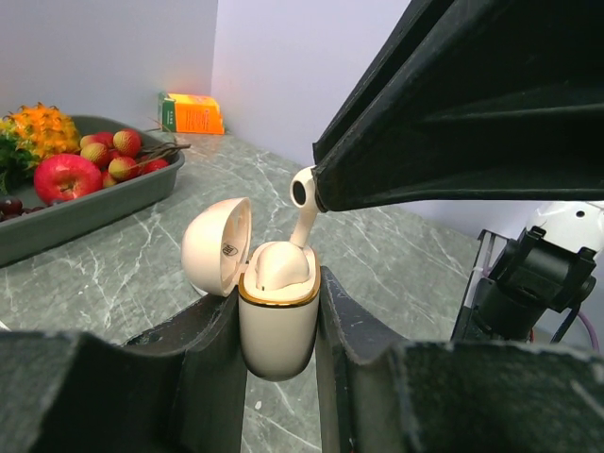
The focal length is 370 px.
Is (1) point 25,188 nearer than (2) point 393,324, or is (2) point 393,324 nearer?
(2) point 393,324

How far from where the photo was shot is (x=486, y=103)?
0.288 feet

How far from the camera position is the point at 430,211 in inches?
29.77

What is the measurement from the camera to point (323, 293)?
0.364 ft

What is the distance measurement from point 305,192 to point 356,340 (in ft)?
0.16

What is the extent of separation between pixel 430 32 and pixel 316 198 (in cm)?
5.2

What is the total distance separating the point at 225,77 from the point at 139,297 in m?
0.66

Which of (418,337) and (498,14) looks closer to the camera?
(498,14)

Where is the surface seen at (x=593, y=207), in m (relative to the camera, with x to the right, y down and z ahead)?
(0.281, -0.021, 0.351)

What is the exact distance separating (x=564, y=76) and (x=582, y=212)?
35.0cm

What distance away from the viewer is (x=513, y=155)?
0.319ft

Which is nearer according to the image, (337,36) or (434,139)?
(434,139)

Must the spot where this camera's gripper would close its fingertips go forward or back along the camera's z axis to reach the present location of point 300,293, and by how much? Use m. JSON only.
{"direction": "back", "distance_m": 0.055}

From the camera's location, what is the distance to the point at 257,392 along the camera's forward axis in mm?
336

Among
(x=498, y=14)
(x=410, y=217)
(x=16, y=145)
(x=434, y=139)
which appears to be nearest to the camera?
(x=498, y=14)

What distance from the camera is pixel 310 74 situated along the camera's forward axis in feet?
2.54

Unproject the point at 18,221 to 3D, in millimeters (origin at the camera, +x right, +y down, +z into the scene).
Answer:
(-289, -8, 373)

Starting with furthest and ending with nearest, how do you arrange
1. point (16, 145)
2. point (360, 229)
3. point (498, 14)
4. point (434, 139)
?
point (360, 229) → point (16, 145) → point (434, 139) → point (498, 14)

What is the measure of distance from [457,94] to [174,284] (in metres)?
0.40

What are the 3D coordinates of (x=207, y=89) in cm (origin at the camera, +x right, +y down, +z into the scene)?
(-23.3, -34.8, 91.7)

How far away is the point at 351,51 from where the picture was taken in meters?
0.71

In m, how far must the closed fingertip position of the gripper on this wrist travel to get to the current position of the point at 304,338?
0.05

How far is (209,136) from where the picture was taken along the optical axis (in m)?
0.85

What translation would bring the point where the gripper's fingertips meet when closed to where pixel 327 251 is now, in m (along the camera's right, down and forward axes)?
(0.045, 0.016, 0.402)

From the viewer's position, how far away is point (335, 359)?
2.59 inches

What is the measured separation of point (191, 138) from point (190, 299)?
0.50 m

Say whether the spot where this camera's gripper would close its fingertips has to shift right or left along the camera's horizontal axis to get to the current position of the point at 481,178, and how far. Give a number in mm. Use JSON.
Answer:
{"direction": "right", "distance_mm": 56}
